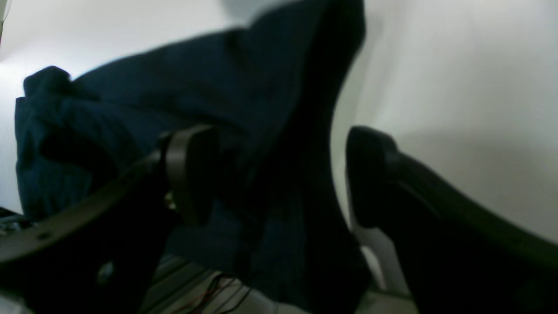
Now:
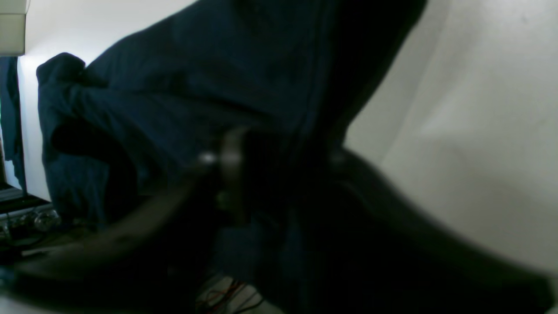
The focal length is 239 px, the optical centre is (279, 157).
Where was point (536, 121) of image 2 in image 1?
[437, 134]
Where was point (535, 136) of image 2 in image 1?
[437, 144]
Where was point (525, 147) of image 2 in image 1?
[431, 152]
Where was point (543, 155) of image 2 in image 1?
[443, 158]
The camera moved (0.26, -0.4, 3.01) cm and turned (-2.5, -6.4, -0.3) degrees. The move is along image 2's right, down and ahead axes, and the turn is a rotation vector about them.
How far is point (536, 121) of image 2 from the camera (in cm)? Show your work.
Match in image 1: (437, 134)
Lens distortion: small
Corrected for the turn = (437, 134) rotated by (2.5, 6.4, 0.3) degrees = (480, 122)
Disparity in x = 480 - 536 = -56 px
Pixels from centre = 480 - 279 = 201 px
Depth = (focal length * move right - pixels from centre * move ahead) / disparity = (239 * 0.26 - 201 * 3.01) / (-56) = (62.14 - 605.01) / (-56) = -542.87 / (-56) = 9.7 cm
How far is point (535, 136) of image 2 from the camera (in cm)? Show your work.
Match in image 1: (437, 144)
Lens distortion: small
Corrected for the turn = (437, 144) rotated by (2.5, 6.4, 0.3) degrees = (479, 133)
Disparity in x = 479 - 535 = -56 px
Pixels from centre = 479 - 279 = 200 px
Depth = (focal length * move right - pixels from centre * move ahead) / disparity = (239 * 0.26 - 200 * 3.01) / (-56) = (62.14 - 602) / (-56) = -539.86 / (-56) = 9.6 cm
